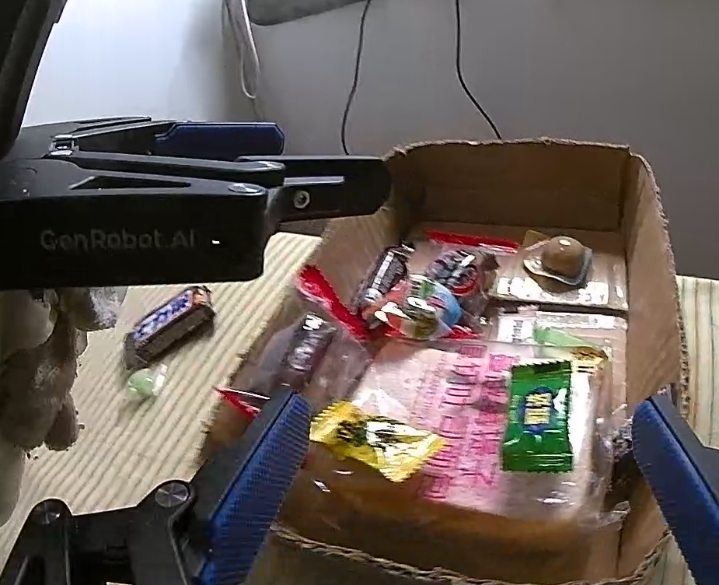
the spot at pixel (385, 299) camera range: 24 cm
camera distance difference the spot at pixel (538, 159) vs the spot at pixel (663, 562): 15 cm
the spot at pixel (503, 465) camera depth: 15 cm
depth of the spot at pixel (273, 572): 19 cm
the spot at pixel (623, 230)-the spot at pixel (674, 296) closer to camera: the spot at pixel (674, 296)
